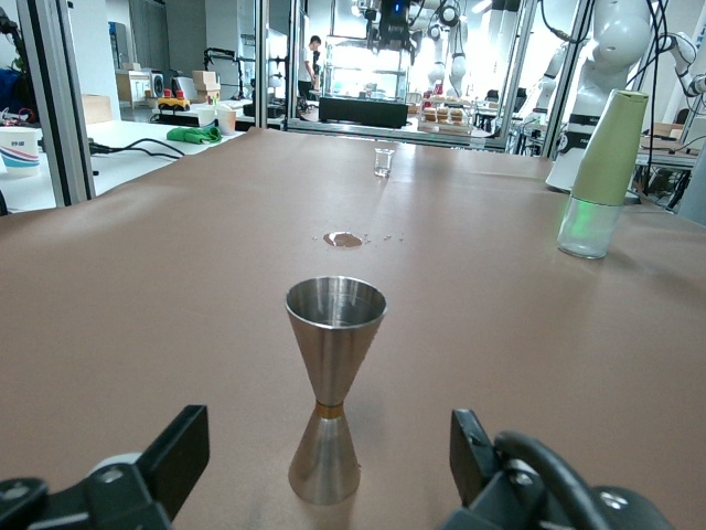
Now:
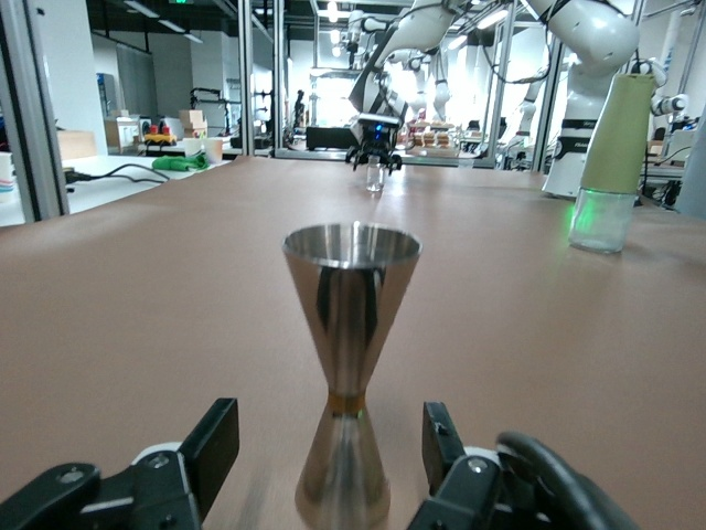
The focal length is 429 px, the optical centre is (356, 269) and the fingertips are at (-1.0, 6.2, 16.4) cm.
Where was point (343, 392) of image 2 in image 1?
[327, 403]
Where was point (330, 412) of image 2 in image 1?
[316, 416]
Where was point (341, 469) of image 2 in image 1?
[323, 457]
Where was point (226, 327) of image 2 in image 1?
[236, 322]
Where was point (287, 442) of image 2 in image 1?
[284, 429]
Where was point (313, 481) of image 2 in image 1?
[302, 464]
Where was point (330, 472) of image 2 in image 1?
[314, 458]
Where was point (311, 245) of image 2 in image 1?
[308, 299]
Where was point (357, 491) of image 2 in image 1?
[335, 473]
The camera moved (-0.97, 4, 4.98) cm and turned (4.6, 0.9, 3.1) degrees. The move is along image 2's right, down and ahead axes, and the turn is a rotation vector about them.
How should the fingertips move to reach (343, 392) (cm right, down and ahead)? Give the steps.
Same point in image 1: (327, 403)
Lens distortion: small
Corrected for the turn = (327, 403) rotated by (-4.6, -0.9, -3.1) degrees = (328, 444)
Disparity in y = 444 - 392 = 52 px
Pixels from centre = 444 - 269 = 175 px
Depth = (focal length * move down - pixels from centre * move ahead) / disparity = (429 * 4 - 175 * 4.98) / 52 = (1716 - 871.5) / 52 = 844.5 / 52 = 16.2 cm
Right of the camera = (x - centre x) * depth / focal length = (343 - 356) * 16.2 / 429 = -0.5 cm
Down from the camera = (y - centre y) * depth / focal length = (392 - 269) * 16.2 / 429 = 4.6 cm
Offset = (right, down, depth) - fingertips = (-0.5, 4.6, 16.2) - (-1.0, 6.2, 16.4) = (0.5, -1.6, -0.2) cm
Between the fingers? maybe
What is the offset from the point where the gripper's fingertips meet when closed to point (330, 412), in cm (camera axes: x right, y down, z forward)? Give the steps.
Same point in image 1: (316, 416)
Lens distortion: small
Corrected for the turn = (316, 416) rotated by (-4.6, -0.9, -3.1) degrees = (317, 458)
Disparity in y = 458 - 412 = 46 px
Pixels from centre = 458 - 269 = 189 px
Depth = (focal length * move down - pixels from centre * move ahead) / disparity = (429 * 4 - 189 * 4.98) / 46 = (1716 - 941.22) / 46 = 774.78 / 46 = 16.8 cm
Right of the camera = (x - centre x) * depth / focal length = (330 - 356) * 16.8 / 429 = -1.0 cm
Down from the camera = (y - centre y) * depth / focal length = (412 - 269) * 16.8 / 429 = 5.6 cm
Offset = (right, down, depth) - fingertips = (-1.0, 5.6, 16.8) - (-1.0, 6.2, 16.4) = (0.0, -0.6, 0.4) cm
Between the fingers? maybe
